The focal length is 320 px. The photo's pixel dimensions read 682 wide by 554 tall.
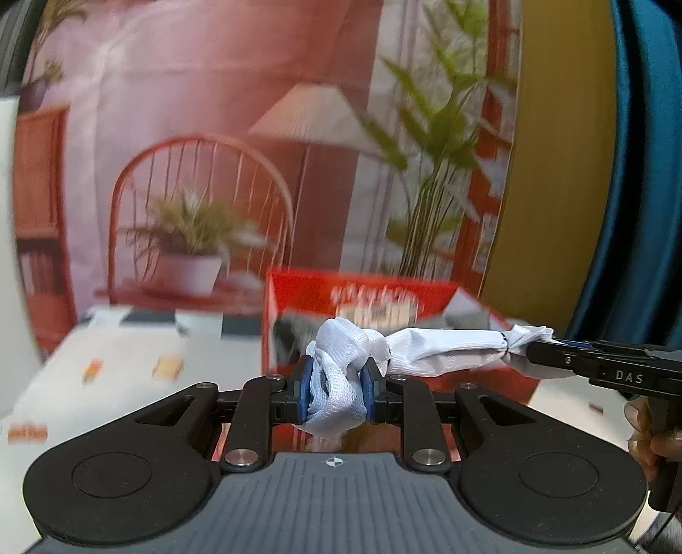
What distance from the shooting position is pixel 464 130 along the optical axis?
2.053ft

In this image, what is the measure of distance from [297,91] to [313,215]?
0.261 metres

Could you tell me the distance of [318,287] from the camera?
450 mm

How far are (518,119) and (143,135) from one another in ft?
2.862

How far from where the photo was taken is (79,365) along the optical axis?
0.335 m

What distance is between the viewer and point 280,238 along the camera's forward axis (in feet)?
2.145

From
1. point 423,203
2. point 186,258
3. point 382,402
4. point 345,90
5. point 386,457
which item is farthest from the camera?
point 423,203

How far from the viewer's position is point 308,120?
567 mm

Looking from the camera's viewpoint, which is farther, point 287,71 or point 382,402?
point 287,71

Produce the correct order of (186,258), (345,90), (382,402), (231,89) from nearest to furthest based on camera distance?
(382,402), (231,89), (345,90), (186,258)

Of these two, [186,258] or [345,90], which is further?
[186,258]

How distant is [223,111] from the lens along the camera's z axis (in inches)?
20.69

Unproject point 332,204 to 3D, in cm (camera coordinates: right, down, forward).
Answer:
(-0.5, -17.2, 64.7)

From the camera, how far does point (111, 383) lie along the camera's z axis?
0.327 metres

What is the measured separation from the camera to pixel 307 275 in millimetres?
441

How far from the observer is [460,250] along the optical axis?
74.2 cm

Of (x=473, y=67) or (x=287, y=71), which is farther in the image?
(x=473, y=67)

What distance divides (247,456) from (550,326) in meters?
0.915

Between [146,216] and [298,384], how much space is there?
62.4cm

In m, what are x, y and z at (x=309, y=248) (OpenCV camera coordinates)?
(-0.054, -0.083, 0.677)

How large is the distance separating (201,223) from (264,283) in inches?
7.39

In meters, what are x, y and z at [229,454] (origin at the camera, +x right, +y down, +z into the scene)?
(-0.023, 0.036, 0.060)

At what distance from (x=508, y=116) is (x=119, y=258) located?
0.979 metres
